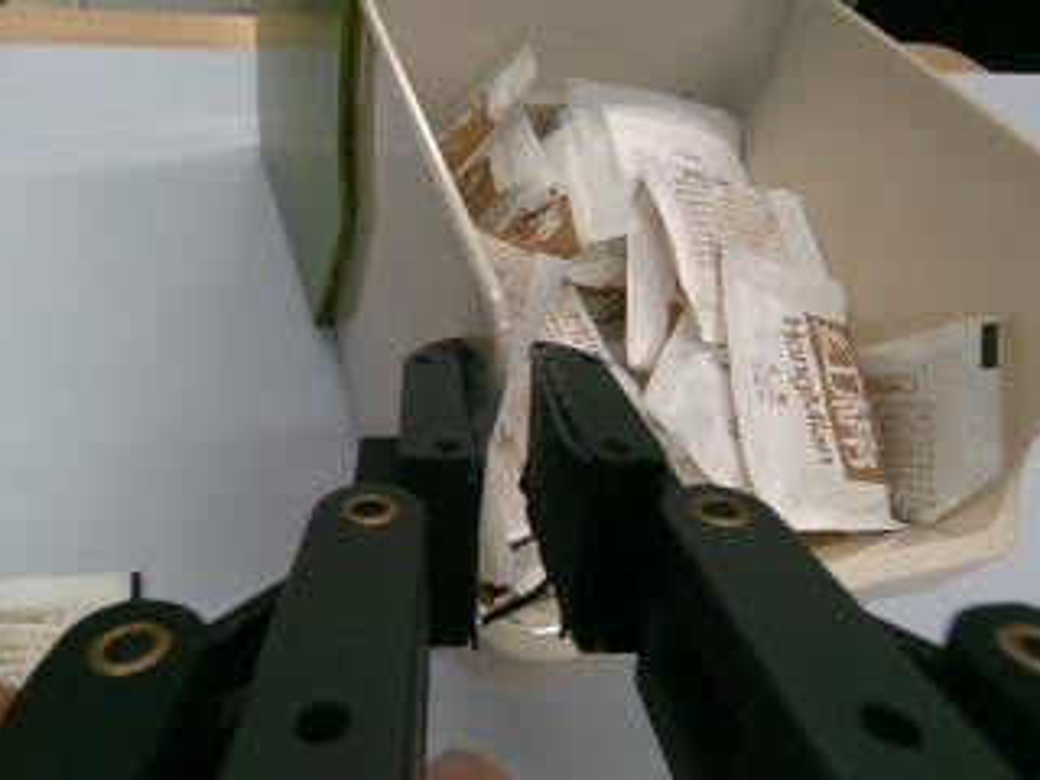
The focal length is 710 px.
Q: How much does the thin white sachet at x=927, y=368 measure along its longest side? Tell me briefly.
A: The span of the thin white sachet at x=927, y=368 along its longest direction is 3.9 cm.
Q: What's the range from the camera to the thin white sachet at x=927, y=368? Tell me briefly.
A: The thin white sachet at x=927, y=368 lies at roughly 16.4 cm from the camera.
